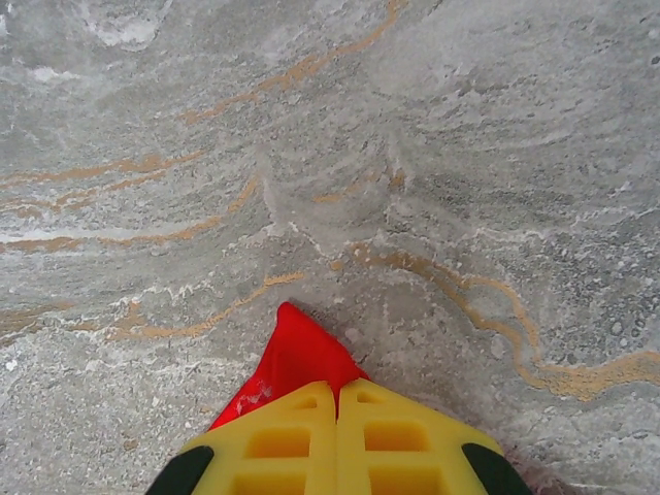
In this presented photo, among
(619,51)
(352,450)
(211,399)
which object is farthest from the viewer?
(211,399)

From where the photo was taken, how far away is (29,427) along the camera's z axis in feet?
0.371

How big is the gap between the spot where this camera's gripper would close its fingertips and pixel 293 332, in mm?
19

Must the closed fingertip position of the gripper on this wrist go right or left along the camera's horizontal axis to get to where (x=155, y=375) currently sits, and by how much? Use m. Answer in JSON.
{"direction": "left", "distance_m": 0.047}

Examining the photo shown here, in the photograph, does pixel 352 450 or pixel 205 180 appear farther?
pixel 205 180

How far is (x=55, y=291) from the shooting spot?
0.109 m

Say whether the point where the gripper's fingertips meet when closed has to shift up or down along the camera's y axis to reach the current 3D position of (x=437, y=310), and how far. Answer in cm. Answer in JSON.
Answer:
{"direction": "up", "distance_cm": 2.1}

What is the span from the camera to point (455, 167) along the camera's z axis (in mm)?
90

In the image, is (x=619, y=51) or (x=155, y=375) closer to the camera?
(x=619, y=51)

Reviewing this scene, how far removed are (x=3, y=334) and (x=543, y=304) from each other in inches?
5.60

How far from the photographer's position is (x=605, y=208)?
0.278 feet

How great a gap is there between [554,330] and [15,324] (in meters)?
0.140

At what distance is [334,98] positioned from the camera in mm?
93

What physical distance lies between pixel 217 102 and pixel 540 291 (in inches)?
3.43

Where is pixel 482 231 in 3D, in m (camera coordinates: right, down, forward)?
(0.033, -0.004, 0.089)

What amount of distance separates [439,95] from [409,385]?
0.066 meters

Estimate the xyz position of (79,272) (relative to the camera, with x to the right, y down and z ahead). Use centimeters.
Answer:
(-6.8, 0.7, 10.7)

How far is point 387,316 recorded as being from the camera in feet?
0.308

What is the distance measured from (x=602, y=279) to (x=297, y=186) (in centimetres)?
7.0

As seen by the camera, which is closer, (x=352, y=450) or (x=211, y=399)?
(x=352, y=450)

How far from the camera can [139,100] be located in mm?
102

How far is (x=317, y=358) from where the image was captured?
0.304ft

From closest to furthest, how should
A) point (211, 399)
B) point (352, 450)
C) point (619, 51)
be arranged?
point (352, 450) → point (619, 51) → point (211, 399)

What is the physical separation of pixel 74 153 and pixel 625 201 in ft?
0.435

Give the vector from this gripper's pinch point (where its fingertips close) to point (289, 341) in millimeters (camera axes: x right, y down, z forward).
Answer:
(-11, -13, 2)

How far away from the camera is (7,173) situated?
0.360 feet

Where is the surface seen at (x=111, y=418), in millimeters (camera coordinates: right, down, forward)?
(-60, 46, 108)
